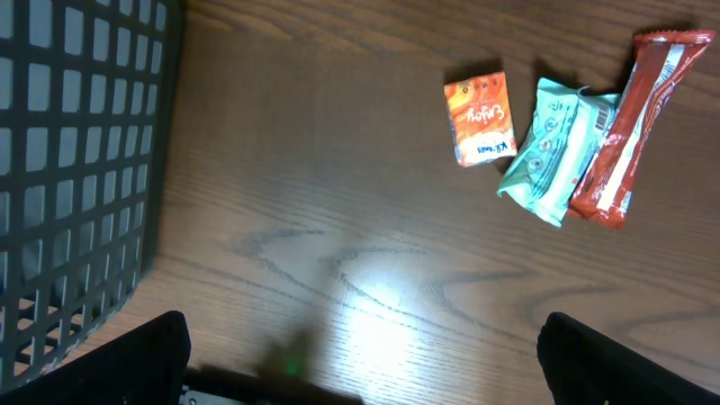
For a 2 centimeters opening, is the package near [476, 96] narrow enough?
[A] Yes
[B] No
B
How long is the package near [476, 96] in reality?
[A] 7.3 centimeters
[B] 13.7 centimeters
A
